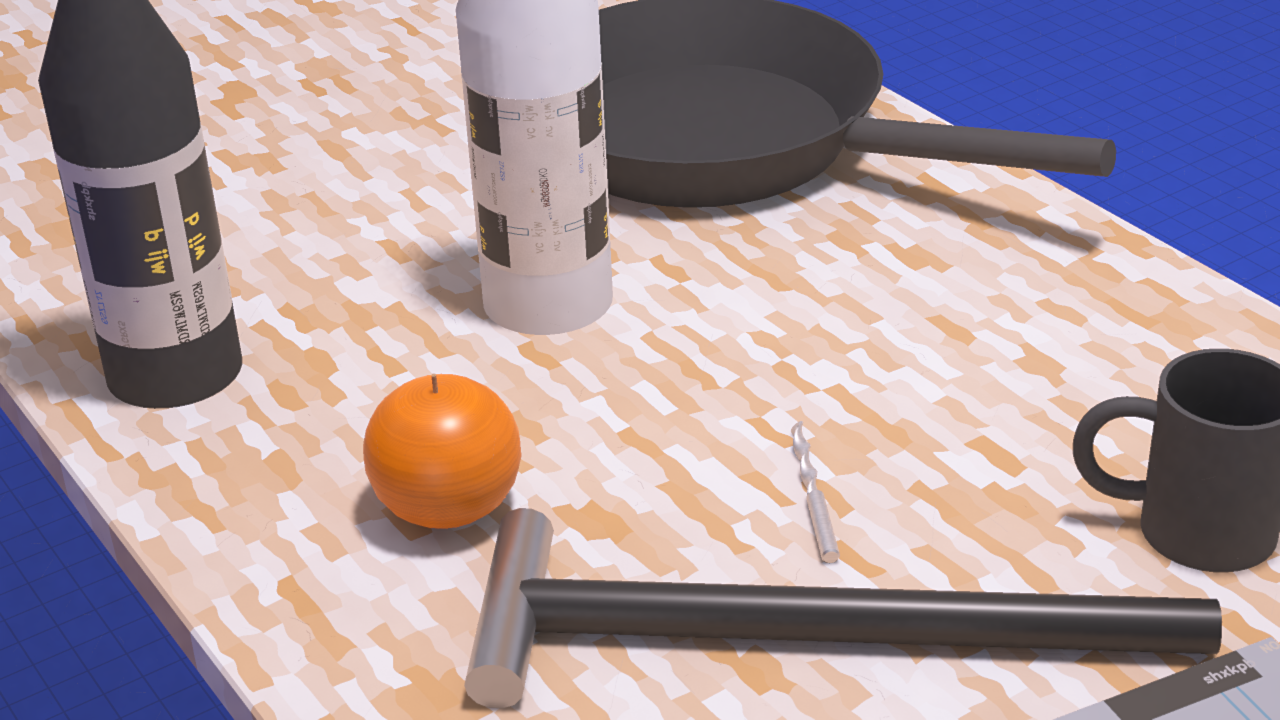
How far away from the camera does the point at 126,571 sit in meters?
1.041

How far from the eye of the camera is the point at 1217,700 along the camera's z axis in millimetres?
820

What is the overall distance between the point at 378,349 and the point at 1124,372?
1.360ft

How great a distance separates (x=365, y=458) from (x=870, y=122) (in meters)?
0.425

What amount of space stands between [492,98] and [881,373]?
0.259 m

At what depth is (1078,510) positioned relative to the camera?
3.336 feet

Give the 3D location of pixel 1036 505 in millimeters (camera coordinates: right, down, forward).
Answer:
(198, 73, 1021)

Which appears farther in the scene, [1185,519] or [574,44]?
[574,44]

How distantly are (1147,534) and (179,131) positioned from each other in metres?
0.524

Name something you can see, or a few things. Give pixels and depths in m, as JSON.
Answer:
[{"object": "pan", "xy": [769, 102], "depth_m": 1.376}]

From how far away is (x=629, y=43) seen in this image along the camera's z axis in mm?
1416

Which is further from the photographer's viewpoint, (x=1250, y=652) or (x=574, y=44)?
(x=574, y=44)

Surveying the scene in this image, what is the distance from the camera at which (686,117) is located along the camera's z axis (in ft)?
4.469

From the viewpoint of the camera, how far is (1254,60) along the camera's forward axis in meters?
3.449

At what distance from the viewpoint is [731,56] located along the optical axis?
142.2 cm

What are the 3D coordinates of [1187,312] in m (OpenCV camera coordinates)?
(0.310, -0.027, 1.158)

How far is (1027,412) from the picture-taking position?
3.561ft

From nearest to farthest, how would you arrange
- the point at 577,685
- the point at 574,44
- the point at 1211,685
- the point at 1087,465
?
the point at 1211,685 → the point at 577,685 → the point at 1087,465 → the point at 574,44
